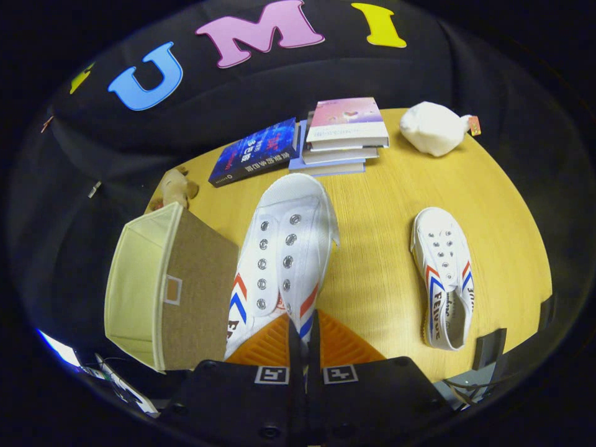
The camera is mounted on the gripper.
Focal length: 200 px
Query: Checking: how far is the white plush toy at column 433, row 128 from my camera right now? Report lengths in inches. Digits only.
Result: 12.0
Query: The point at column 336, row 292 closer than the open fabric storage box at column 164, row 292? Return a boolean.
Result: false
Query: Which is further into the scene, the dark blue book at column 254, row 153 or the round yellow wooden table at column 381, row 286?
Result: dark blue book
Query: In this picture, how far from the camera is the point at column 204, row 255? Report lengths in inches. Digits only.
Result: 11.1
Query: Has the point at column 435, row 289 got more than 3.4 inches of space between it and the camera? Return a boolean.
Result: true
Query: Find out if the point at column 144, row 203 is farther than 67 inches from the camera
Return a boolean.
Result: false
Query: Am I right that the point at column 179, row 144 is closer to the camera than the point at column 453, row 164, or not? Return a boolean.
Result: false
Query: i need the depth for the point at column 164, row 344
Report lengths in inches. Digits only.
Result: 6.3
